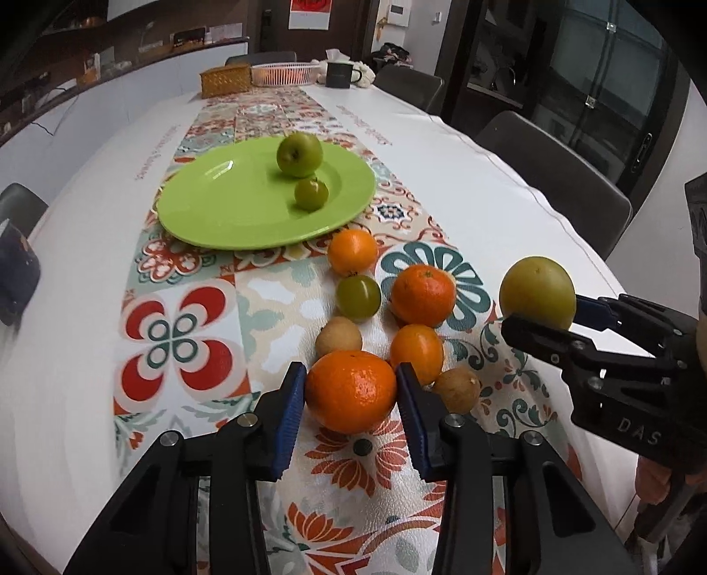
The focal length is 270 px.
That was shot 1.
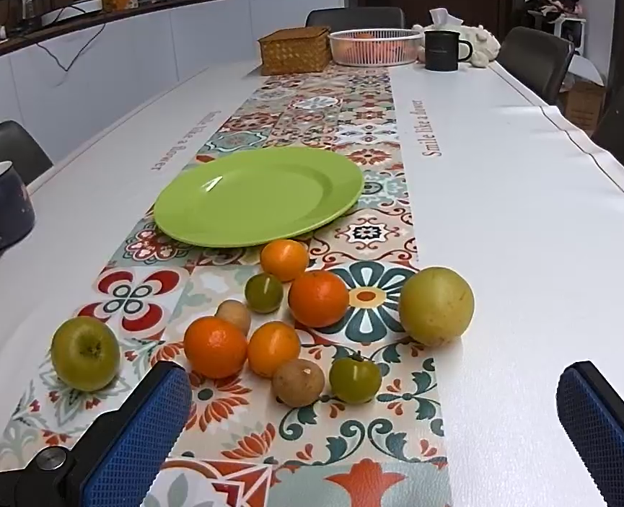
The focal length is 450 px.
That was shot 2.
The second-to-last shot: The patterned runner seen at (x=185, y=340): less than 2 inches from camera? no
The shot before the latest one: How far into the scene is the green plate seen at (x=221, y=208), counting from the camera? ~8.9 inches
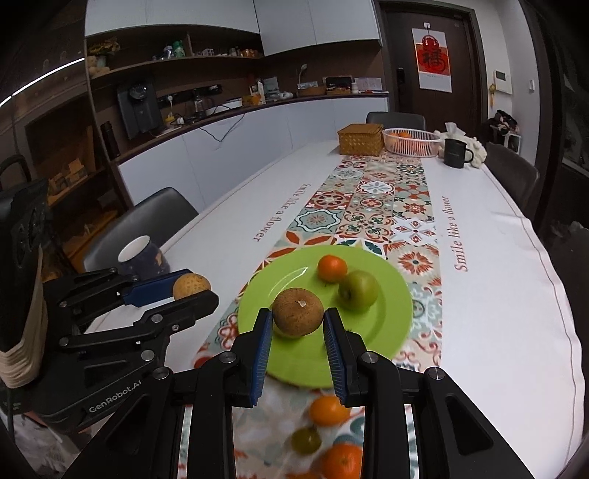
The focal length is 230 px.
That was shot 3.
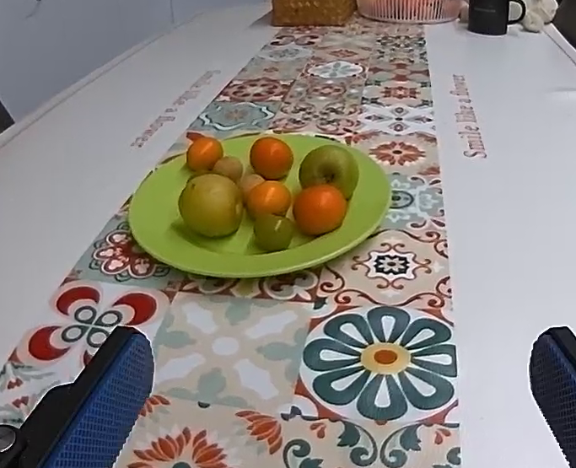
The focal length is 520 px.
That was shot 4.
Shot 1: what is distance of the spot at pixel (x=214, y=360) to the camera ~5.8 inches
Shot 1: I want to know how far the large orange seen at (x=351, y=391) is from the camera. ~4.1 inches
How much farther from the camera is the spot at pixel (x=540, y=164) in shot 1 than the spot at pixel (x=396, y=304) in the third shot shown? 5.1 inches
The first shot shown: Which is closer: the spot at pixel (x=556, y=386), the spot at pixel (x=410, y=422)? the spot at pixel (x=410, y=422)
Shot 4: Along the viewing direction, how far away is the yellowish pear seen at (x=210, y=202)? ~15.3 inches
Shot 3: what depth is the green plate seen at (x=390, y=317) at ~9.7 inches
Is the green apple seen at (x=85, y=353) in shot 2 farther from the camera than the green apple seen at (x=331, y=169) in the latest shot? no
